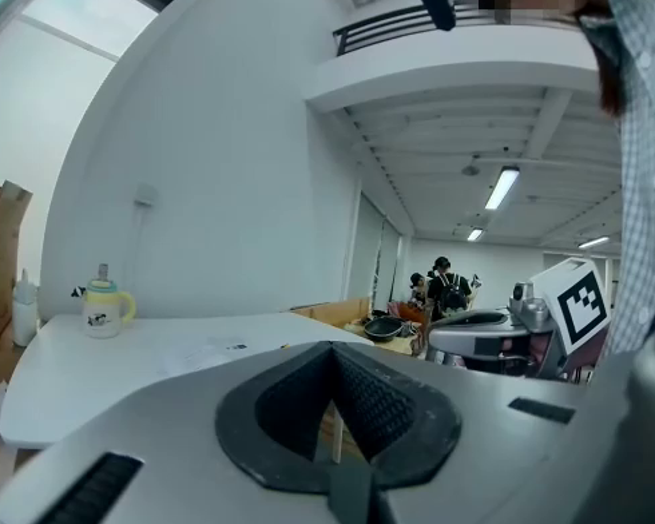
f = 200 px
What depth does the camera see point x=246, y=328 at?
approx. 33 inches
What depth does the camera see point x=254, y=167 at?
approx. 44 inches
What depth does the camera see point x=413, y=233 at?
approx. 222 inches
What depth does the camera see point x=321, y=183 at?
approx. 69 inches
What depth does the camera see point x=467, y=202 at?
approx. 128 inches
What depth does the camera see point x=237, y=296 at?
approx. 45 inches
